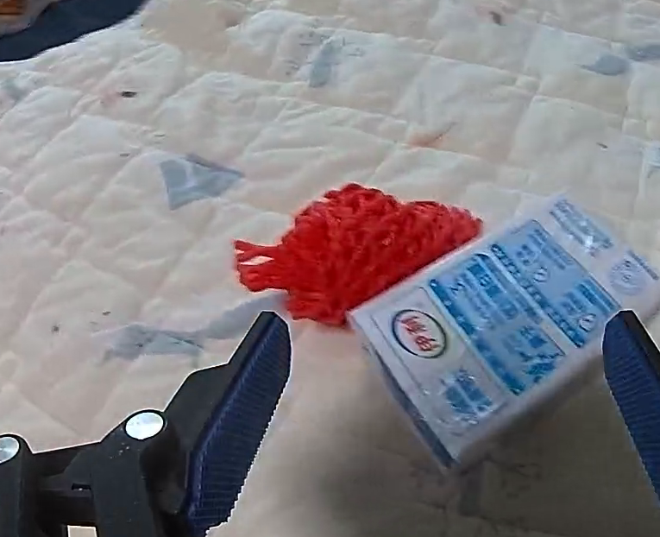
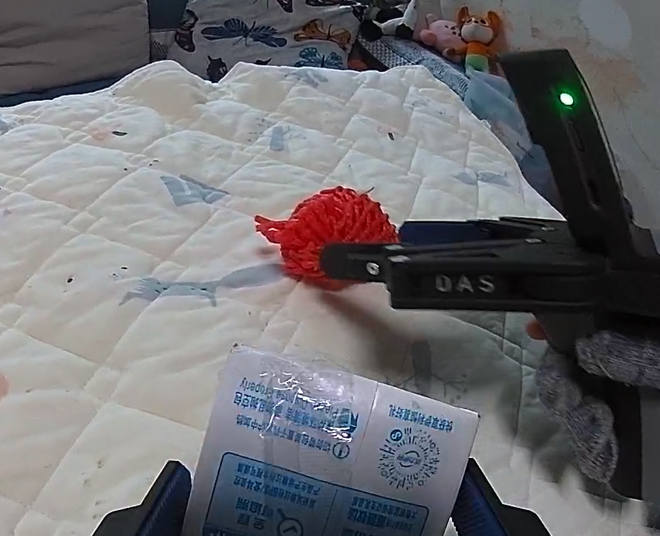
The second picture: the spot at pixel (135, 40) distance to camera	116 centimeters
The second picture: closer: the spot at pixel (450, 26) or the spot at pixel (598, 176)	The spot at pixel (598, 176)
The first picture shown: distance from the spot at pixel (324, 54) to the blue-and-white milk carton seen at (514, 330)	23 centimeters
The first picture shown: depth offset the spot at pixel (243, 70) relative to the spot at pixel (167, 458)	25 centimeters
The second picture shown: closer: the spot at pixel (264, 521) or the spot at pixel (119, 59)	The spot at pixel (264, 521)
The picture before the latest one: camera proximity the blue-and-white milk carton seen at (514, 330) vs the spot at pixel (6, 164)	The blue-and-white milk carton seen at (514, 330)
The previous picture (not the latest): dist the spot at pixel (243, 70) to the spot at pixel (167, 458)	29 centimeters
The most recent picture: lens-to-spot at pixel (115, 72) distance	117 centimeters
